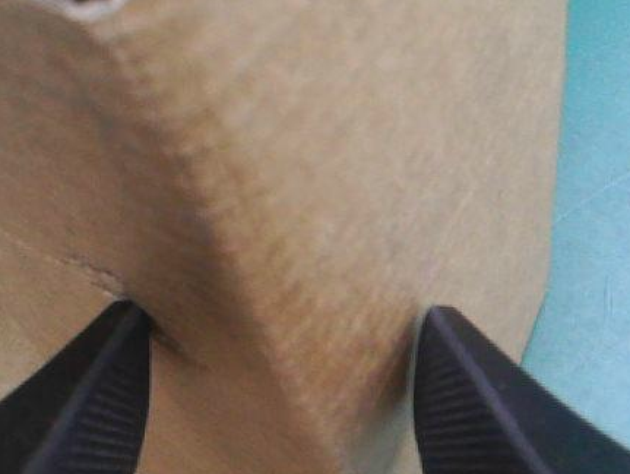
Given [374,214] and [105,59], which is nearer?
[105,59]

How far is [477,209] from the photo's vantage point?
0.458ft

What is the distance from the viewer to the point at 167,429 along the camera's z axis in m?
0.172

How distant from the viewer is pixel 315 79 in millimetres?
78

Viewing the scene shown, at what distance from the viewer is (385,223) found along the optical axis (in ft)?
0.345

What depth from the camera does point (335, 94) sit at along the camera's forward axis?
0.082 meters

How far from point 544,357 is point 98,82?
0.195 m

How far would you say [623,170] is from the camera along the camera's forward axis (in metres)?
0.246

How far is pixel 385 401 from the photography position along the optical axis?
129 millimetres

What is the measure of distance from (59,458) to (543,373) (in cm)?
18.0

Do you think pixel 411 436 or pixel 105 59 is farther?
pixel 411 436

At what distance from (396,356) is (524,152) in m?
0.056

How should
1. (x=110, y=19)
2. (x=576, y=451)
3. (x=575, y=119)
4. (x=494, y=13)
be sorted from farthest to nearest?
1. (x=575, y=119)
2. (x=494, y=13)
3. (x=576, y=451)
4. (x=110, y=19)

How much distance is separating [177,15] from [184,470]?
0.162m

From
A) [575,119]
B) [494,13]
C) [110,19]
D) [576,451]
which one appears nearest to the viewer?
[110,19]

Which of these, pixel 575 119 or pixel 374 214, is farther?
pixel 575 119

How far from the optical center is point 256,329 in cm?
9.2

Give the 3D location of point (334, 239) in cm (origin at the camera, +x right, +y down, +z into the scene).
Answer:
(0.2, 0.0, 9.3)

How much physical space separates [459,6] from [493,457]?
0.060 m

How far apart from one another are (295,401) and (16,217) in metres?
0.053

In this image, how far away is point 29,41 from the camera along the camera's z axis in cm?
6.8

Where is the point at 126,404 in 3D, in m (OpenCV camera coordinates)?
(-0.027, 0.024, 0.107)

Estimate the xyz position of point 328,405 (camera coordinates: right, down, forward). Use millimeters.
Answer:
(2, 25, 110)
